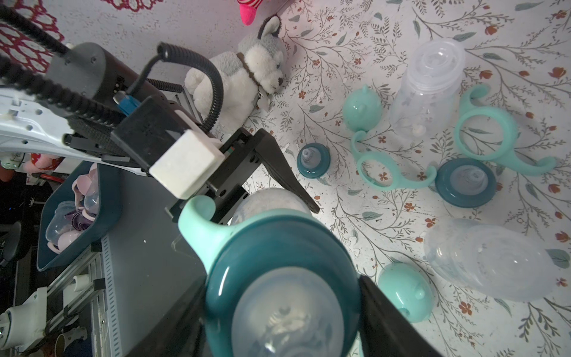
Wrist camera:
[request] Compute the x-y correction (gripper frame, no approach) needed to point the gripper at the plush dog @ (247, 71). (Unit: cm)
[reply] 8.0 centimeters to the left; 8.2 centimeters up.
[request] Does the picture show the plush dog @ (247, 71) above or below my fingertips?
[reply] Above.
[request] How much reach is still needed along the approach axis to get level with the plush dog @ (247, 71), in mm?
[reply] 411 millimeters.
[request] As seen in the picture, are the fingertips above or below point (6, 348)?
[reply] Above.
